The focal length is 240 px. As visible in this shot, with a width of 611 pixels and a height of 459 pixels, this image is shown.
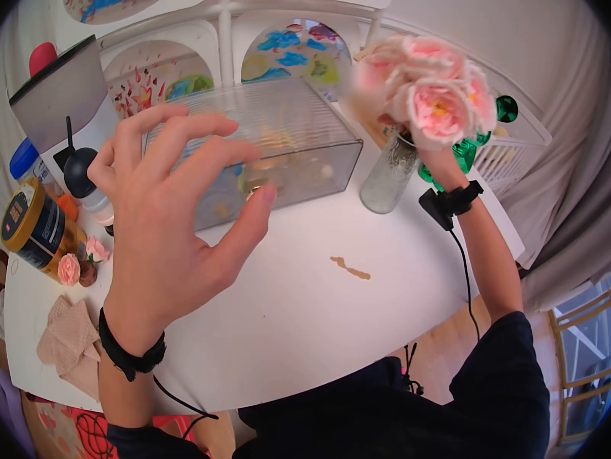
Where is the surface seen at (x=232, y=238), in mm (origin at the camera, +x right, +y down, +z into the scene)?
(-42, 6, 132)

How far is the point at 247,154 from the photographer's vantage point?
14.3 cm

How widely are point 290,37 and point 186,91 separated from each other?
359 mm

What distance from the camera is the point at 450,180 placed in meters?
0.274

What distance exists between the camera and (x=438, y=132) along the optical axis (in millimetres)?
195

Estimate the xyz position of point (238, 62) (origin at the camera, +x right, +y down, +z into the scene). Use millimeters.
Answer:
(-192, -480, 532)

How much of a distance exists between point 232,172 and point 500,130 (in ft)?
3.288

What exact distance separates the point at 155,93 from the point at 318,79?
52.6 cm

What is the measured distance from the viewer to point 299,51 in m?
0.589

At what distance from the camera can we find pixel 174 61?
433 millimetres

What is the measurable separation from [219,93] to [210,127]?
588 millimetres

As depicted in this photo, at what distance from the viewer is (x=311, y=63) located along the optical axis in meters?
0.631

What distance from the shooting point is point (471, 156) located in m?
0.398

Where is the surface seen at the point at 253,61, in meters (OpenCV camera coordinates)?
(-0.154, -0.499, 0.558)

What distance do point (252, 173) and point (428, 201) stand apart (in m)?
0.275

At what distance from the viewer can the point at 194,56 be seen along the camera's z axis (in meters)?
0.446

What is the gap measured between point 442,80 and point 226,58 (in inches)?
23.29

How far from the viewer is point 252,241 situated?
0.138m
